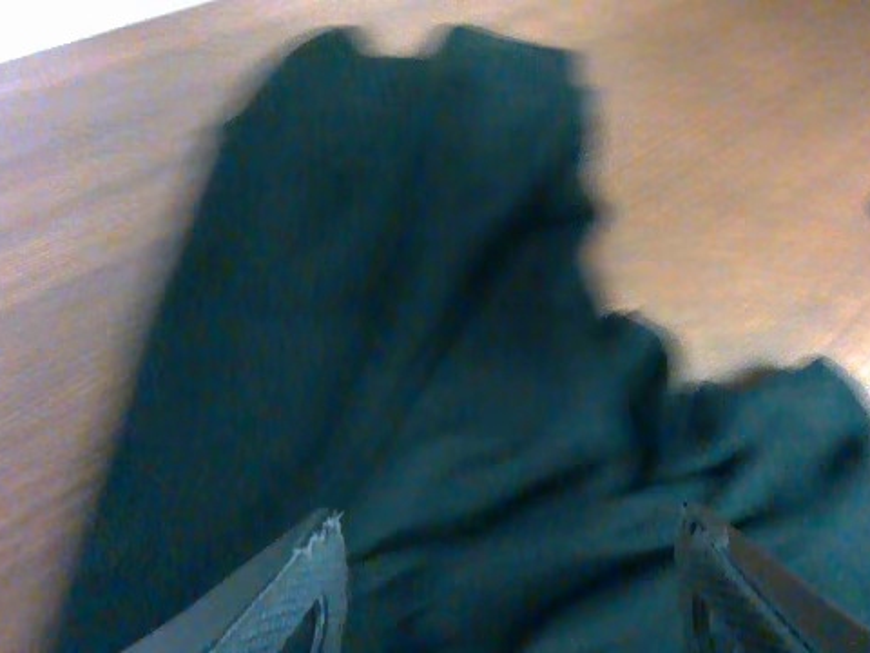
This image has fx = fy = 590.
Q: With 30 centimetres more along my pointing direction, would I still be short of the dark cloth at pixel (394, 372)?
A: no
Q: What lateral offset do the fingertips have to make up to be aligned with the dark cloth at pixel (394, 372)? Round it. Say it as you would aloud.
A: five centimetres left
